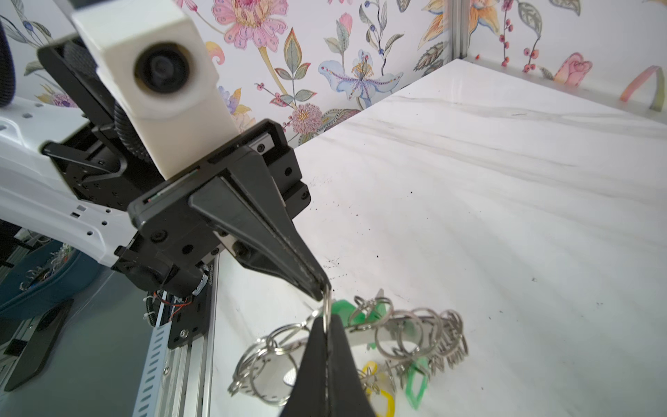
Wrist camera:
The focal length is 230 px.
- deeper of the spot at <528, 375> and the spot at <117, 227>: the spot at <117, 227>
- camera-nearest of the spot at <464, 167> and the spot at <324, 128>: the spot at <464, 167>
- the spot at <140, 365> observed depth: 380 mm
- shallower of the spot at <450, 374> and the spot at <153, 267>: the spot at <450, 374>
